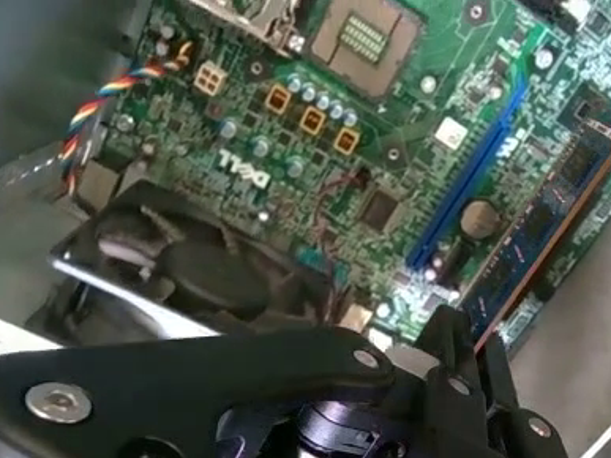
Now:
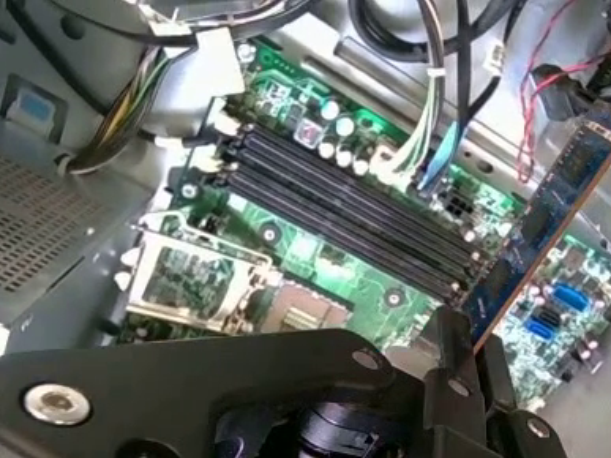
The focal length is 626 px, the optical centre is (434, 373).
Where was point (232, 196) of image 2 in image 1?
out of view
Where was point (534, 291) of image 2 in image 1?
out of view
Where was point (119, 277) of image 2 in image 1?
out of view
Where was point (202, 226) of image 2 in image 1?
out of view
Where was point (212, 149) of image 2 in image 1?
out of view
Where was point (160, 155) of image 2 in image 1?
out of view
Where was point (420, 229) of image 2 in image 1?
out of view
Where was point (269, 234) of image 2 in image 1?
out of view
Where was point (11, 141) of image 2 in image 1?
out of view
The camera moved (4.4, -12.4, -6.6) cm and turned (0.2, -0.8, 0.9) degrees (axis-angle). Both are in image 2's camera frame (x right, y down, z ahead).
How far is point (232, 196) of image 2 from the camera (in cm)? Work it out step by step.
Match in image 1: out of view, so can't triangulate
Depth: about 31.6 cm
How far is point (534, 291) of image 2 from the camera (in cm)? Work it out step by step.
Match in image 1: out of view, so can't triangulate
Depth: about 35.2 cm
